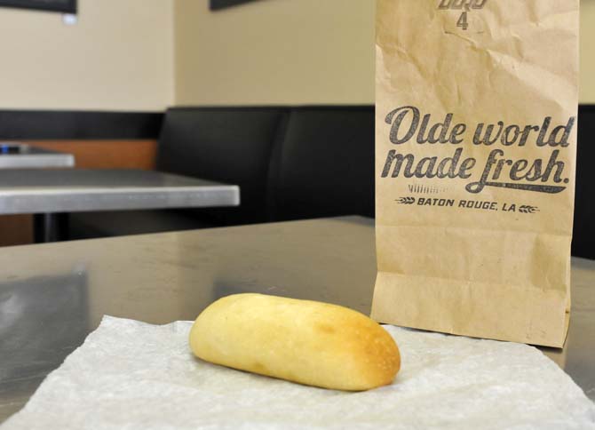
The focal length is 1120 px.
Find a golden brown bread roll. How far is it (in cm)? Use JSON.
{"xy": [297, 342], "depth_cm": 65.7}
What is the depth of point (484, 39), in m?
0.691
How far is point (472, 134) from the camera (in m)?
0.696
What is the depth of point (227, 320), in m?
0.670
